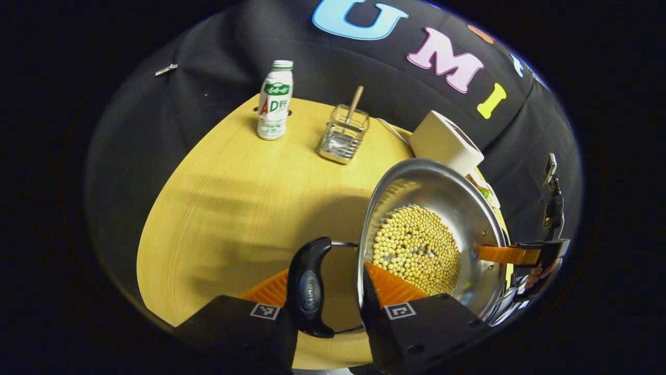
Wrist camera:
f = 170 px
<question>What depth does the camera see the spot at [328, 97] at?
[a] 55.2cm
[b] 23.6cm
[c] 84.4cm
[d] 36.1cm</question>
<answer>a</answer>
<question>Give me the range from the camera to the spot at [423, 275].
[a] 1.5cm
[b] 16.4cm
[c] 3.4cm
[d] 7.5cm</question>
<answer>b</answer>
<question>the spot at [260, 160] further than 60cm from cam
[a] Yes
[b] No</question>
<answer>b</answer>
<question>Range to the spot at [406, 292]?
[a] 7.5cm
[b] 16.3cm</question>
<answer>a</answer>
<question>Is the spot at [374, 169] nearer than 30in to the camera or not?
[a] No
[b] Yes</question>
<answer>b</answer>
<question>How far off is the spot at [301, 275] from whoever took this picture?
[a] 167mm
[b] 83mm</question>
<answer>b</answer>
